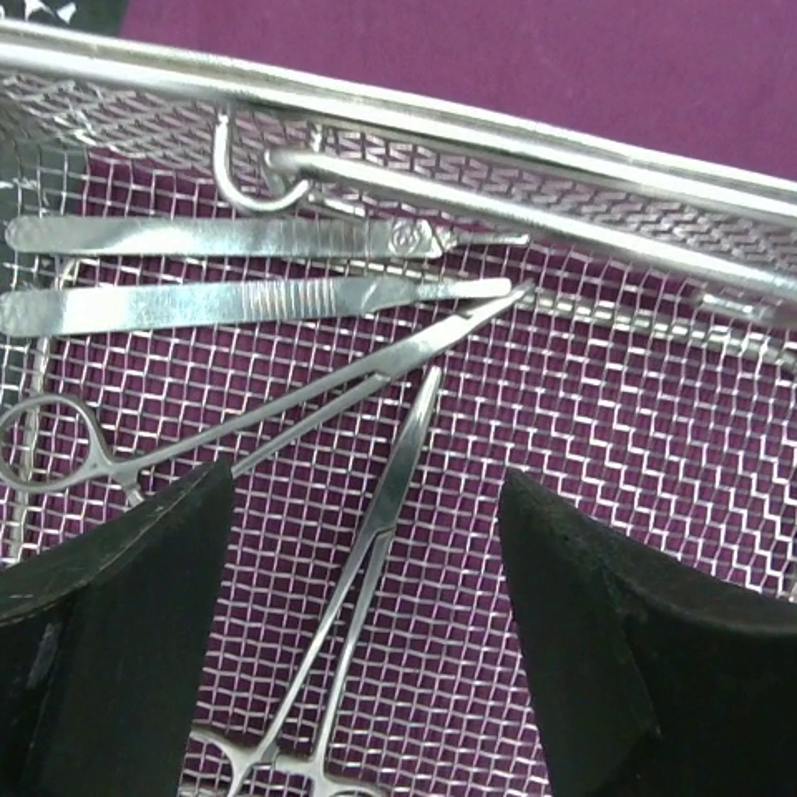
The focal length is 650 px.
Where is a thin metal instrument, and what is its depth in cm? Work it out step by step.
Location: (107, 308)
Opposite edges: (249, 280), (251, 323)
Size in pixels = √((251 - 249)² + (323 - 280)²) = 43 px
Physical size ≈ 1.1 cm
Depth = focal length × physical size / size in pixels = 650 × 1.1 / 43 = 16.6 cm
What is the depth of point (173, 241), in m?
0.160
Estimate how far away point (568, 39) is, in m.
0.162
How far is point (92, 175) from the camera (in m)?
0.158
